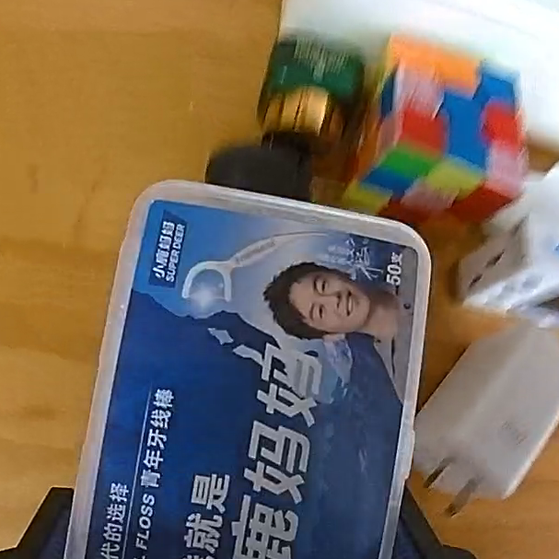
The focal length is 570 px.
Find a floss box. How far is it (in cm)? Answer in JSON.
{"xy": [250, 419], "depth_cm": 9.6}
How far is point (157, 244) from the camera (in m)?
0.10
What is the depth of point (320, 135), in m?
0.20
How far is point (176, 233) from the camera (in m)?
0.10
